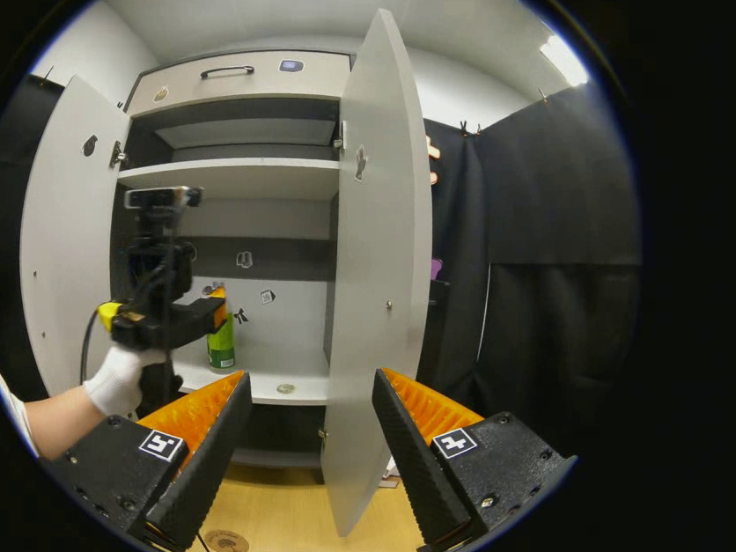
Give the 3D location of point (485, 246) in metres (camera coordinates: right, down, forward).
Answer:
(0.549, -0.149, 1.117)

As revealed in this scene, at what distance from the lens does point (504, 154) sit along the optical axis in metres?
0.946

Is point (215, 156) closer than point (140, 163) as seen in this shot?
No

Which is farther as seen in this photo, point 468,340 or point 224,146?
point 468,340

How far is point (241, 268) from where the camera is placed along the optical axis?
2.067 ft

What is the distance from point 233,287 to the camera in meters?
0.628

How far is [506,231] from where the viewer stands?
1018mm

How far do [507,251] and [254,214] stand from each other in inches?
38.74

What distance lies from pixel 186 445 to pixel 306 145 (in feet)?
2.564

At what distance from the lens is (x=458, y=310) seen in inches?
43.21

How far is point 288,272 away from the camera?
26.11 inches

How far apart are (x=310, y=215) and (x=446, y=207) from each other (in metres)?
0.664

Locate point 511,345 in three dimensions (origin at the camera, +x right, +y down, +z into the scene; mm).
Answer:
(638, 315, 956)

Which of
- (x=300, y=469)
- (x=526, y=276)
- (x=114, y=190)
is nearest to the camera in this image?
(x=114, y=190)

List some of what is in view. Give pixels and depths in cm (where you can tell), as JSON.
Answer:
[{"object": "bottle", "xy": [222, 352], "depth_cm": 48.7}, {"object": "dark handle", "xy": [227, 71]}, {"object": "round brown coaster", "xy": [226, 542]}, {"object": "small round disc", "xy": [286, 388]}]

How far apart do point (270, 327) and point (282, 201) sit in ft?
1.253

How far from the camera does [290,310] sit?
2.203 ft

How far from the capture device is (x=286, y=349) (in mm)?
678
